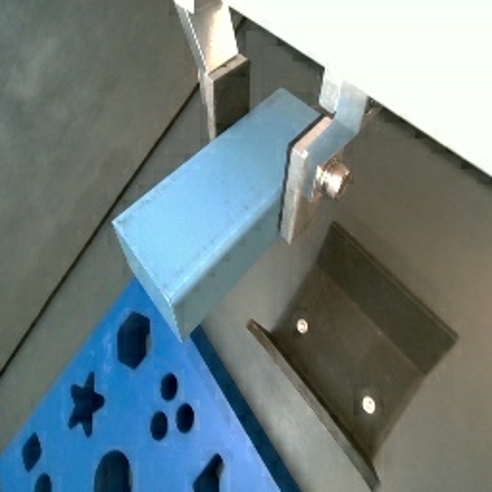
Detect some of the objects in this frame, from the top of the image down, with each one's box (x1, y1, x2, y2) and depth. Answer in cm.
- black metal bracket: [248, 223, 457, 488], 27.7 cm
- blue shape sorter board: [0, 281, 300, 492], 28.2 cm

